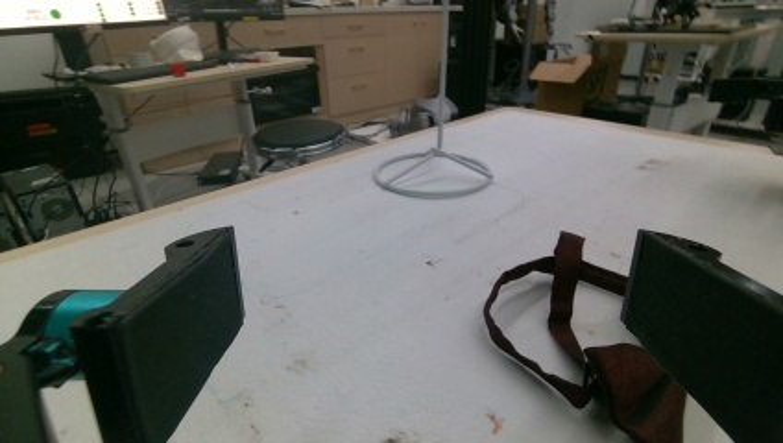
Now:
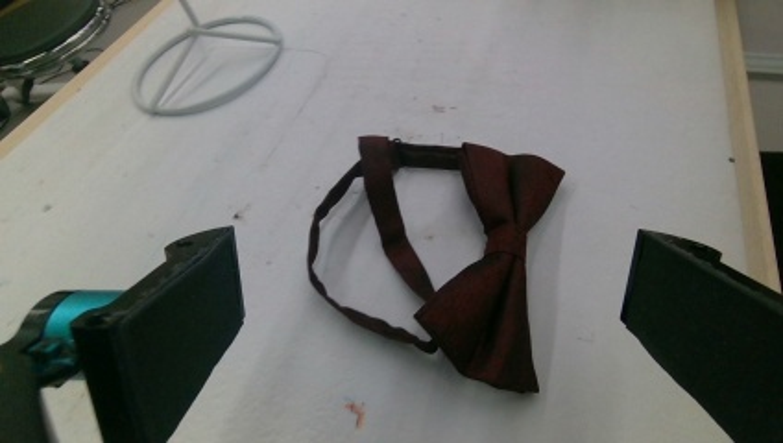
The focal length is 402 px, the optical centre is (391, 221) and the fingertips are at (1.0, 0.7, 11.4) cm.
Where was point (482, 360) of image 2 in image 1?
[637, 417]
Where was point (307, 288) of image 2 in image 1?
[474, 325]
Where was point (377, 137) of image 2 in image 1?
[575, 235]
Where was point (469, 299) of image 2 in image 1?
[635, 361]
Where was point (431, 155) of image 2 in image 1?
[605, 278]
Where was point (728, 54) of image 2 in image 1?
out of view
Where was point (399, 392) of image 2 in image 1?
[538, 425]
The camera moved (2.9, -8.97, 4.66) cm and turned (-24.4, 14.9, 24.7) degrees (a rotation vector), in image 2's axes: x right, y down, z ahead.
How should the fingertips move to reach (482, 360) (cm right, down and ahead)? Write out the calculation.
In image 1: (637, 417)
Lens distortion: small
Without the rotation = (637, 417) rotated by (24.4, -14.9, -24.7) degrees = (518, 147)
Shift in y = 147 - 360 = -213 px
Pixels from centre = 147 - 221 = -74 px
Depth = (focal length · move down - pixels from centre · move ahead) / shift = (402 · (-8.97) - (-74) · 4.66) / (-213) = (-3605.94 - (-344.84)) / (-213) = -3261.1 / (-213) = 15.3 cm
Right of the camera = (x - centre x) · depth / focal length = (482 - 391) · 15.3 / 402 = 3.5 cm
Down from the camera = (y - centre y) · depth / focal length = (360 - 221) · 15.3 / 402 = 5.3 cm
Offset = (right, down, depth) - fingertips = (3.5, 5.3, 15.3) - (1.0, 0.7, 11.4) = (2.5, 4.6, 3.9) cm
Would the fingertips close on that exact spot? no
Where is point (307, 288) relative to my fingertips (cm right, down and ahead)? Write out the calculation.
In image 1: (474, 325)
Lens distortion: small
Without the rotation = (474, 325) rotated by (24.4, -14.9, -24.7) degrees = (368, 134)
Shift in y = 134 - 288 = -154 px
Pixels from centre = 134 - 221 = -87 px
Depth = (focal length · move down - pixels from centre · move ahead) / shift = (402 · (-8.97) - (-87) · 4.66) / (-154) = (-3605.94 - (-405.42)) / (-154) = -3200.52 / (-154) = 20.8 cm
Right of the camera = (x - centre x) · depth / focal length = (307 - 391) · 20.8 / 402 = -4.3 cm
Down from the camera = (y - centre y) · depth / focal length = (288 - 221) · 20.8 / 402 = 3.5 cm
Offset = (right, down, depth) - fingertips = (-4.3, 3.5, 20.8) - (1.0, 0.7, 11.4) = (-5.3, 2.8, 9.4) cm
Would the fingertips close on that exact spot? no
